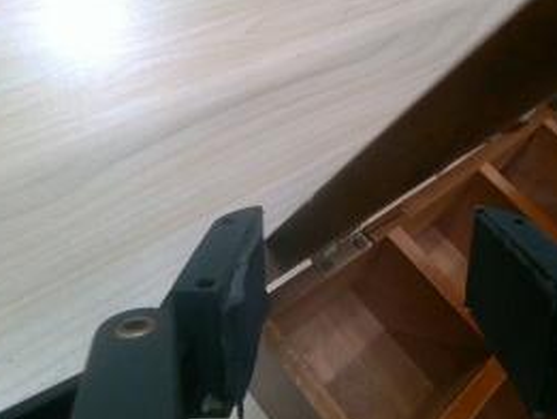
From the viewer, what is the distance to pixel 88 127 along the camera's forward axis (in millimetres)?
240

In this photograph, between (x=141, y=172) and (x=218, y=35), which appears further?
(x=218, y=35)

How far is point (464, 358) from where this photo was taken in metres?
0.167

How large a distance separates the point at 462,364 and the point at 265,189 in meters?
0.124

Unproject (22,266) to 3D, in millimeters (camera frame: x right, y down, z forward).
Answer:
(-102, 23, 195)

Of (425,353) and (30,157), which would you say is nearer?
(425,353)

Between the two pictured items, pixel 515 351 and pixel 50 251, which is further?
pixel 50 251

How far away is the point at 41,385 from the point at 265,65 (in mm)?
210

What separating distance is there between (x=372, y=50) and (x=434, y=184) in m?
0.167

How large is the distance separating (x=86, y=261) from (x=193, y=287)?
146 millimetres

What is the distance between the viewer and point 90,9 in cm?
29.0

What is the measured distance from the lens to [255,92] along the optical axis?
277mm

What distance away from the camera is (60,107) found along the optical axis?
9.59 inches

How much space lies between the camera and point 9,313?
0.184m

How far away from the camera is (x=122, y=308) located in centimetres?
19.2

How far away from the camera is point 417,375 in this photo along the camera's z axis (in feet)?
0.637

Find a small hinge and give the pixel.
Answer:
(344, 251)

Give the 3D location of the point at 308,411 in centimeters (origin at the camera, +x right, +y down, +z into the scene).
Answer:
(0.9, 6.0, 13.7)
